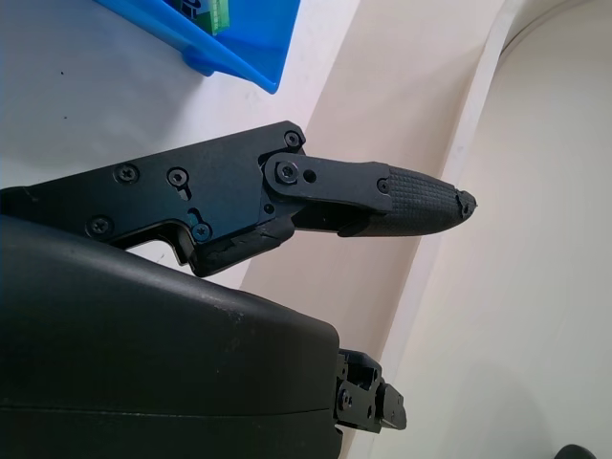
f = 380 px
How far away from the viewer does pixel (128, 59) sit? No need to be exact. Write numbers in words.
twenty-five centimetres

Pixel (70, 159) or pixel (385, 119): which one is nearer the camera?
pixel (70, 159)

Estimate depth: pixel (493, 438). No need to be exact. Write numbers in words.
fifty-eight centimetres

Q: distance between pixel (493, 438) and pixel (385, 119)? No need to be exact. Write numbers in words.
fifty-three centimetres

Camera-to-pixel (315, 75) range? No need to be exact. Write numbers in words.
fifty-four centimetres

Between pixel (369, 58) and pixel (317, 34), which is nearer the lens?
pixel (317, 34)

